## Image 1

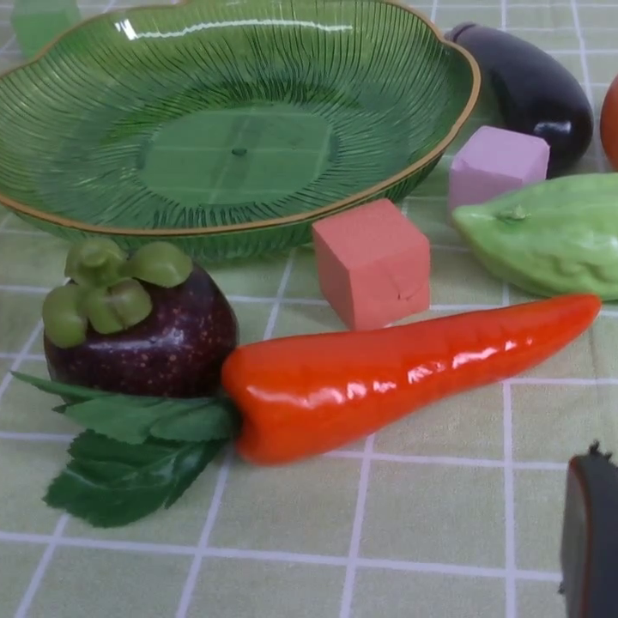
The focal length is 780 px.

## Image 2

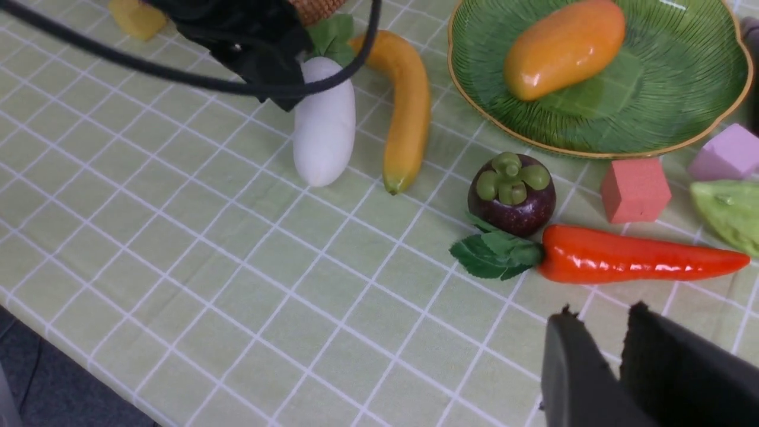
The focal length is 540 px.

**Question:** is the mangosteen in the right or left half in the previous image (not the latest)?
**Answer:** Left.

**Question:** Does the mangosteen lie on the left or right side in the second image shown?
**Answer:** Right.

